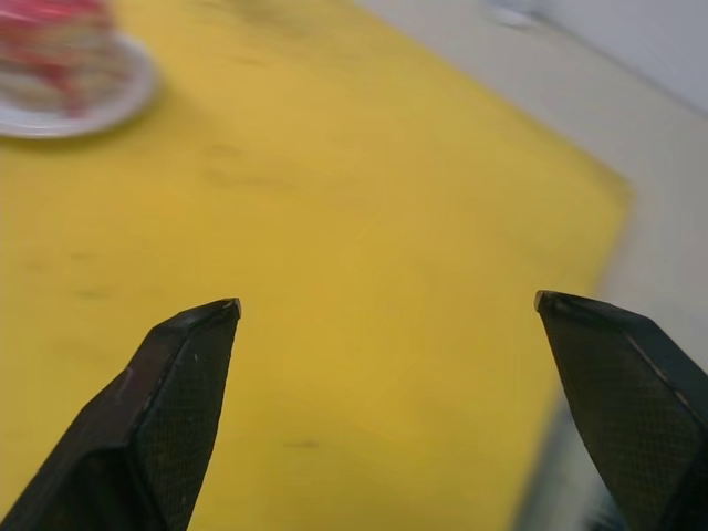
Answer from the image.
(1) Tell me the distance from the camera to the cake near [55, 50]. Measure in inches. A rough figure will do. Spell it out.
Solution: Nine inches
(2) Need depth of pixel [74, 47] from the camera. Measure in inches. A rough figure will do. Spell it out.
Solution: Nine inches
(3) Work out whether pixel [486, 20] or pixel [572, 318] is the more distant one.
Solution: Pixel [486, 20]
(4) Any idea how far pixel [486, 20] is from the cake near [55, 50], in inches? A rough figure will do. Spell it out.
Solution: Nineteen inches
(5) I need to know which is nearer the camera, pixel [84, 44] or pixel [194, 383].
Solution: Pixel [194, 383]
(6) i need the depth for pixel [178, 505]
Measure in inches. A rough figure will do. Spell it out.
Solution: Three inches
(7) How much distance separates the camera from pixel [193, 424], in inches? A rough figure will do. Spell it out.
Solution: Three inches
